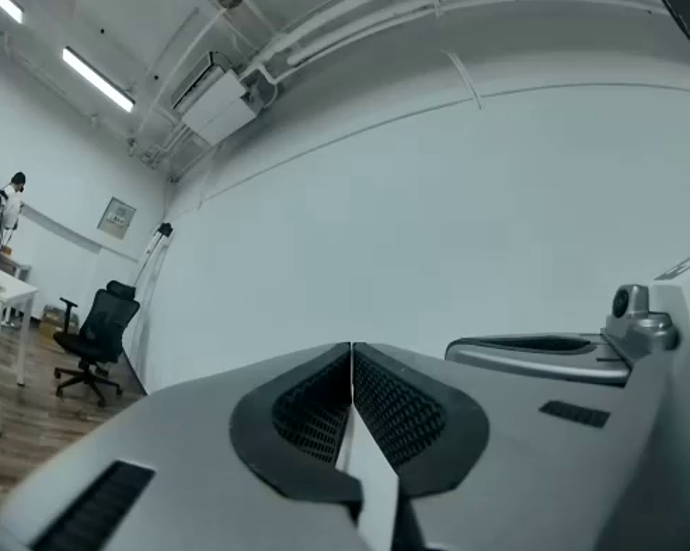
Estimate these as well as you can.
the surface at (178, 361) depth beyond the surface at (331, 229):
0.401 metres
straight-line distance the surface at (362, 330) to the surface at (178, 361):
1.570 metres
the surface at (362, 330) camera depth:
0.789 metres
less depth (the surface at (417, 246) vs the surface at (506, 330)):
the surface at (506, 330)
